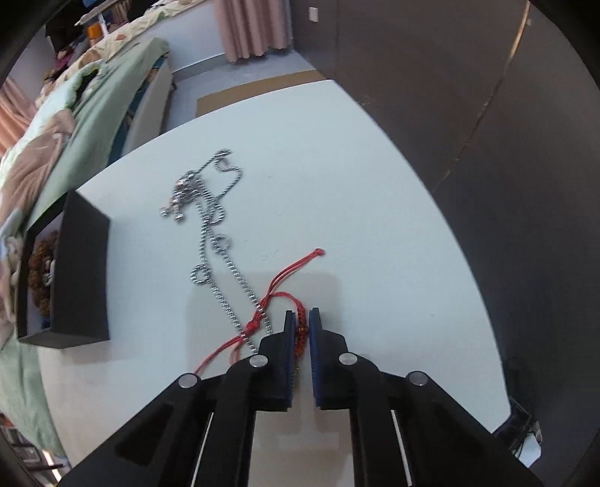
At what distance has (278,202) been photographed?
15.5 centimetres

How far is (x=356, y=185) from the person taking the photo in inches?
6.08

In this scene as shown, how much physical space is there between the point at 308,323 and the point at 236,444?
3.40 inches

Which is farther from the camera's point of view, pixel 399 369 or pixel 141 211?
pixel 141 211

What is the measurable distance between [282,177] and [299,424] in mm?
164

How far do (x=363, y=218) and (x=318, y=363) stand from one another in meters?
0.10

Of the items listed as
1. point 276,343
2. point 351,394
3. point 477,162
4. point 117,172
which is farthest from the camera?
point 477,162

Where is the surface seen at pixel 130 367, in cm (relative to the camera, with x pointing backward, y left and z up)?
(-12.0, 12.4, -8.1)

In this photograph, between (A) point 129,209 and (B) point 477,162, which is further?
(B) point 477,162

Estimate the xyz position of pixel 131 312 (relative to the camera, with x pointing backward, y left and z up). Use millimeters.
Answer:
(-135, 126, -42)

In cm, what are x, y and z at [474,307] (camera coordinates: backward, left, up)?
(-11.6, -11.4, -3.3)

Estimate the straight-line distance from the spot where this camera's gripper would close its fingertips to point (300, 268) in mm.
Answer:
30

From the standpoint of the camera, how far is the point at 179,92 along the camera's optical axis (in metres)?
1.04

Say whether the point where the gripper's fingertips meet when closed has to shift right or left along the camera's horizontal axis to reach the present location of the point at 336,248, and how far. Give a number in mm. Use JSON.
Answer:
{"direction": "right", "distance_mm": 21}

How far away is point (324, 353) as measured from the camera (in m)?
0.09

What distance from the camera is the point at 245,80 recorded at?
3.264ft

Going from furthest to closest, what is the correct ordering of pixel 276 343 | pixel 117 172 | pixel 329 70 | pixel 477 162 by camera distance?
pixel 329 70
pixel 477 162
pixel 117 172
pixel 276 343

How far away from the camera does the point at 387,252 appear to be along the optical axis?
0.14 meters

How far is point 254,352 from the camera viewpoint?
0.12 meters

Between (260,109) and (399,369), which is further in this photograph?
(260,109)

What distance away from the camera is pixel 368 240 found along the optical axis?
0.14 metres

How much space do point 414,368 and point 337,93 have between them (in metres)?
0.25

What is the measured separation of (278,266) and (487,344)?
15.1cm

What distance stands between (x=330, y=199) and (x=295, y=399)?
0.13 metres

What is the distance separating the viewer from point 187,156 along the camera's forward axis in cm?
18.1

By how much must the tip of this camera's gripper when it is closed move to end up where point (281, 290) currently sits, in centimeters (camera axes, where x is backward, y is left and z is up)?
(-0.5, 1.2, 1.7)

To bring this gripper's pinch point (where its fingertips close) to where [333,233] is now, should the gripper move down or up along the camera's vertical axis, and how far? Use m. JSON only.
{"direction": "up", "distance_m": 0.051}
